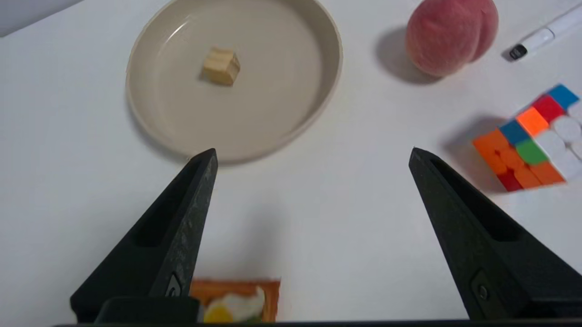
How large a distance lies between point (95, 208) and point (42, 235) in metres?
0.055

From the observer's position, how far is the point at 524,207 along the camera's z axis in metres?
0.245

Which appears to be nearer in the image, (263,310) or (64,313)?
(263,310)

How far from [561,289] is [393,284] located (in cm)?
19.0

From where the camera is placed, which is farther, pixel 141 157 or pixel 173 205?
pixel 141 157

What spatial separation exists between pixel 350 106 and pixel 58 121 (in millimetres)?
319

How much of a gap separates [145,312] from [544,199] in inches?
12.16

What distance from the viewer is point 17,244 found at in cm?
27.9

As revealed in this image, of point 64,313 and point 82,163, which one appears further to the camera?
point 82,163

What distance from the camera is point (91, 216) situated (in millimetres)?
282

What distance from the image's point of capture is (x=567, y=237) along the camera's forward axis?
23.4 cm

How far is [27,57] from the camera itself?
361mm

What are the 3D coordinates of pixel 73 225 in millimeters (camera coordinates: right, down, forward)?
(-207, 62, 281)

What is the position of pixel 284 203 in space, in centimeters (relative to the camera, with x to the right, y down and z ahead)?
(-0.3, 3.8, 26.7)

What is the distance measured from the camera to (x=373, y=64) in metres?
0.308

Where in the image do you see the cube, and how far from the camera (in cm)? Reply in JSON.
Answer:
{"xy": [221, 66], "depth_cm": 29.3}

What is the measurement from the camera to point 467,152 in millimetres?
266

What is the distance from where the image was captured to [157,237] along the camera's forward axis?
0.079m

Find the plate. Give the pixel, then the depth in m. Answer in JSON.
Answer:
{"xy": [291, 91], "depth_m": 0.305}
